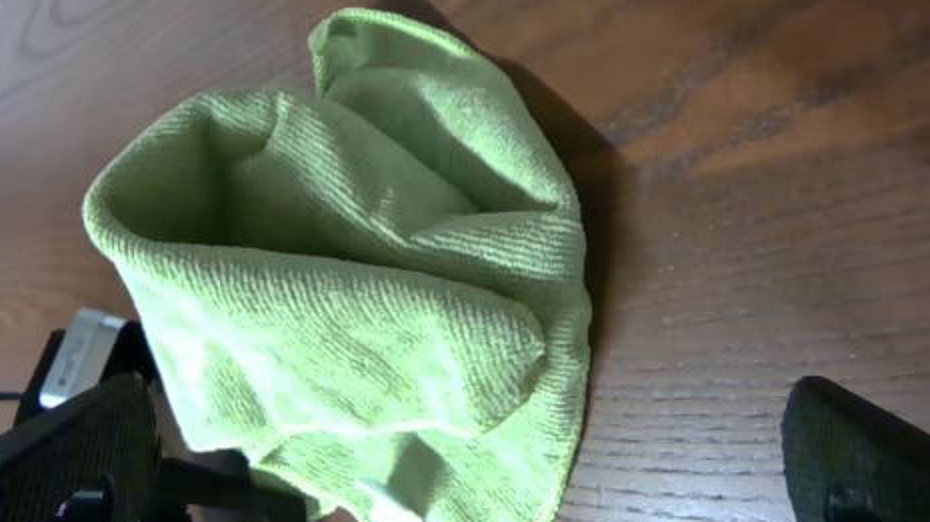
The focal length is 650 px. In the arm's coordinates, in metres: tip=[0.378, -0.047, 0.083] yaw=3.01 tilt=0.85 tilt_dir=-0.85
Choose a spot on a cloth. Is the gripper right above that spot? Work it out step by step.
Cloth: pixel (335, 231)
Going straight down, the gripper lands at: (703, 350)
Gap right in the image ~ -0.087 m
Gap up in the image ~ 0.031 m
Image right, in the arm's axes = (cos(yaw), sin(yaw)) = (cos(3.01), sin(3.01)) = (-0.991, 0.131)
Image up, in the arm's axes = (-sin(yaw), cos(yaw)) = (-0.131, -0.991)
Move = gap right * image right + gap up * image up = -0.087 * (-0.991, 0.131) + 0.031 * (-0.131, -0.991) = (0.082, -0.042) m
Target = tip + move = (0.378, -0.047) + (0.082, -0.042) = (0.460, -0.089) m
Distance to move = sqrt(0.082**2 + (-0.042)**2) = 0.092 m
Lined up (within 0.02 m)? 0.092 >= 0.02, so no
